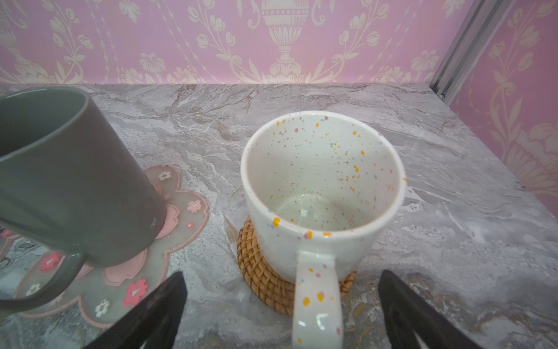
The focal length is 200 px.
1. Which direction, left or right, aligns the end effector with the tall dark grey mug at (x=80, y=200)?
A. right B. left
B.
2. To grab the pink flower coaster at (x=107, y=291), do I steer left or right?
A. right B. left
B.
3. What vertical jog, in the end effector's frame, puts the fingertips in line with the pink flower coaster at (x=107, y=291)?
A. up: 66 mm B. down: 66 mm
B.
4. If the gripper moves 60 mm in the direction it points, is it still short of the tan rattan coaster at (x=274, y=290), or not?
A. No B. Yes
A.
